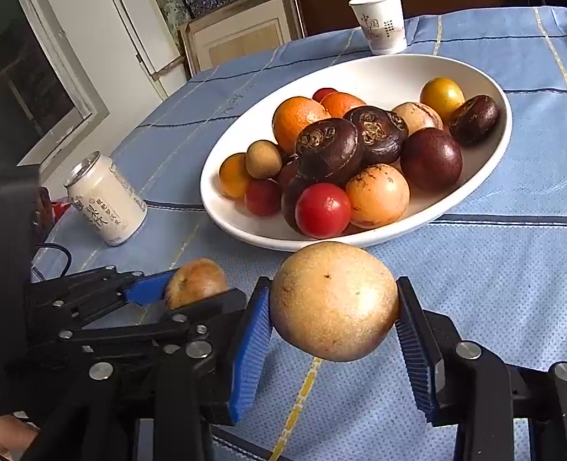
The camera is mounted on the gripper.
The depth of the point at [92, 25] is one hundred twelve centimetres.
The depth of the point at [287, 157] is twenty-five centimetres.
The depth of the point at [107, 1] is one hundred thirteen centimetres.
The depth of the point at [104, 139] is one hundred thirty-one centimetres.
The depth of the point at [397, 455] is twelve centimetres.
The depth of the point at [105, 338] is fourteen centimetres.
The z-distance from the camera to the point at [474, 356] is seven centimetres.
